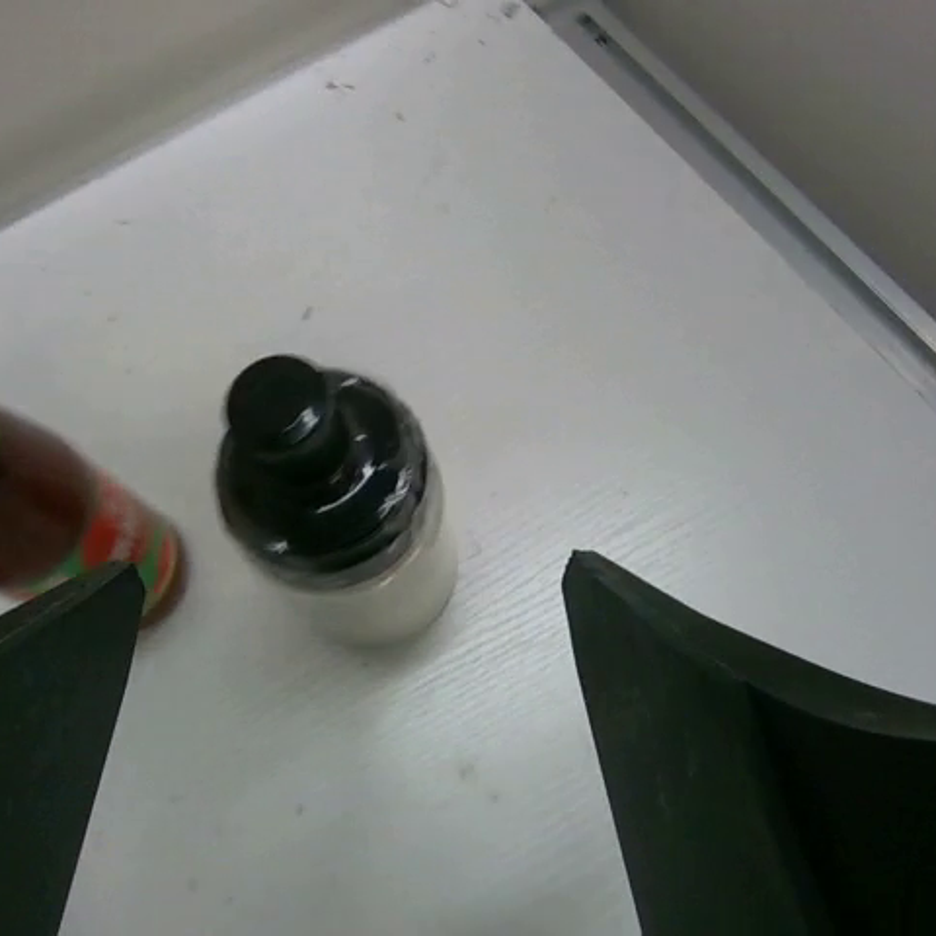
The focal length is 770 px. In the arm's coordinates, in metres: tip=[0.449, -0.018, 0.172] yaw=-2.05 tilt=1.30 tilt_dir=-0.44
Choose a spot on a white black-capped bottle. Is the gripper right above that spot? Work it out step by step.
White black-capped bottle: at (326, 472)
Where the gripper would land: (433, 690)
Gap right in the image ≈ -0.010 m
Gap up in the image ≈ 0.033 m
Image right, in the arm's axes = (cos(yaw), sin(yaw)) = (cos(-2.05), sin(-2.05)) = (-0.461, -0.887)
Image up, in the arm's axes = (-sin(yaw), cos(yaw)) = (0.887, -0.461)
Move = gap right · image right + gap up · image up = -0.010 · (-0.461, -0.887) + 0.033 · (0.887, -0.461) = (0.034, -0.006) m
Target = tip + move = (0.449, -0.018) + (0.034, -0.006) = (0.483, -0.024) m
Distance to move = √(0.034² + (-0.006)²) = 0.035 m
Lined up (within 0.02 m)? 0.035 ≥ 0.02, so no
